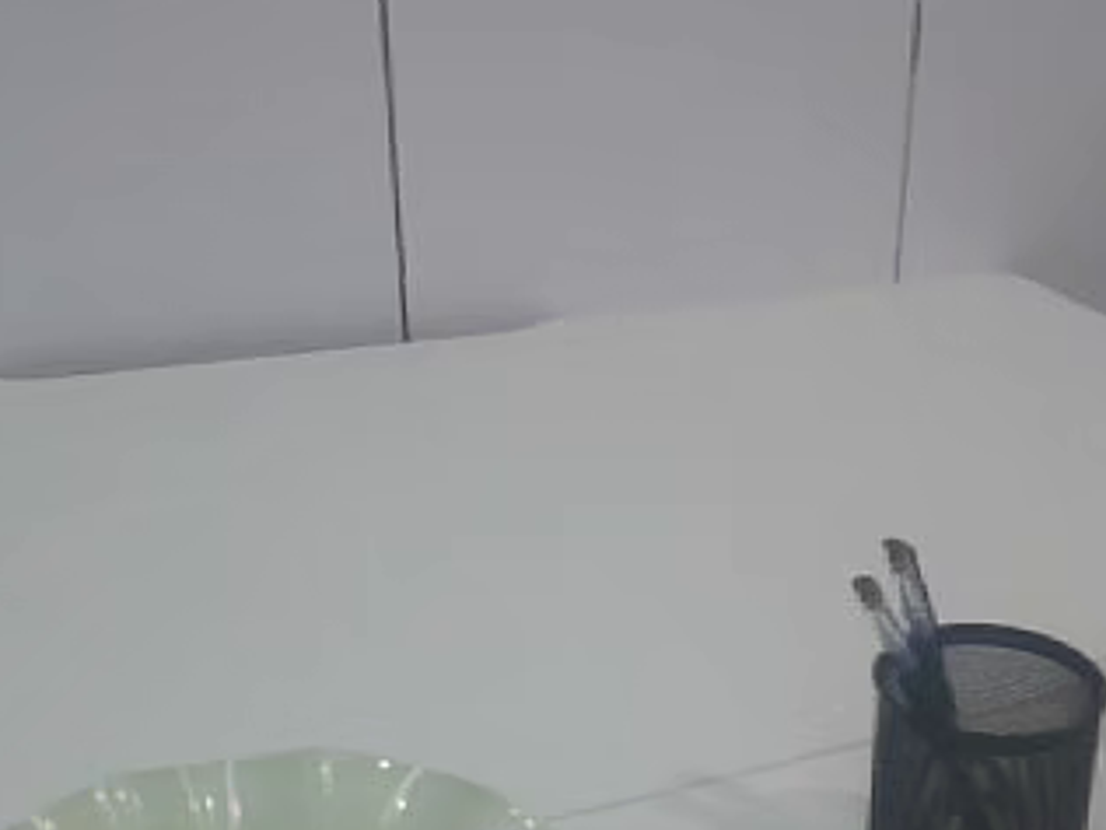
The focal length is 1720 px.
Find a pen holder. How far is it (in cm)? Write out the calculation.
Pixel: (978, 817)
Edges: (872, 795), (1085, 808)
Size in pixels = √((1085 − 872)² + (808 − 795)²) = 213 px
Physical size ≈ 7.6 cm
Distance from the camera = focal length × physical size ÷ size in pixels = 1720 × 7.6 ÷ 213 = 61.4 cm
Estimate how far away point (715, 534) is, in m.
0.958
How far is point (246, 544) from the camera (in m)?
0.918
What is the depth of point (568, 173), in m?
1.215
